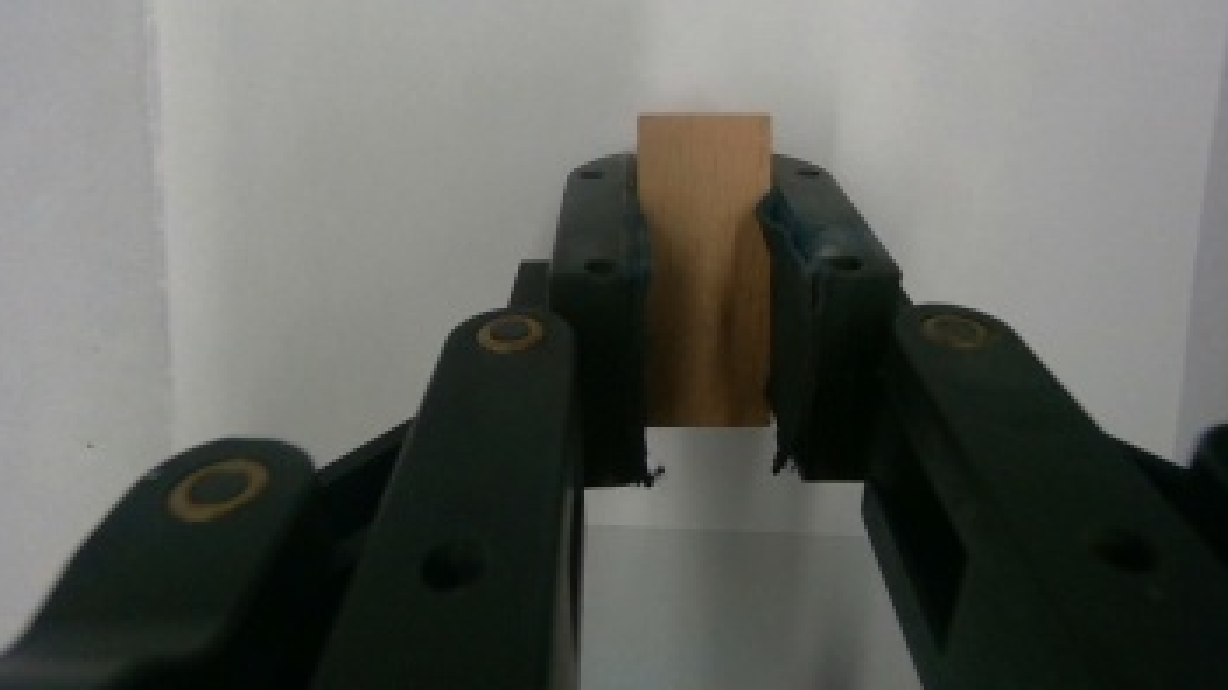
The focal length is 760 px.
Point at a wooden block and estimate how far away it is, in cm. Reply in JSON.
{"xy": [701, 152], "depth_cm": 7.9}
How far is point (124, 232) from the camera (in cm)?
11.2
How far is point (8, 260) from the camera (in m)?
0.113
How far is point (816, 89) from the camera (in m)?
0.107
